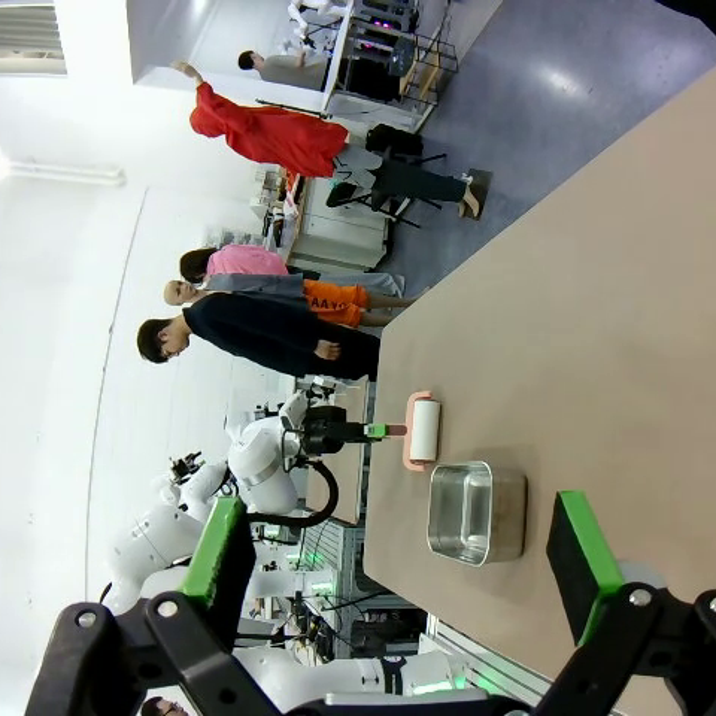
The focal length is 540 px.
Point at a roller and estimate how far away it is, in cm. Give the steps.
Position in the image: (422, 439)
Opposite edges: (419, 470), (424, 392)
Apparent span = √((424 - 419)² + (470 - 392)²) = 78 px
Real span ≈ 13.8 cm
Depth = focal length · real span / apparent span = 540 · 13.8 / 78 = 95.5 cm
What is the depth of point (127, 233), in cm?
425.2
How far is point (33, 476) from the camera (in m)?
3.69
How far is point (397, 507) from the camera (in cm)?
104.5
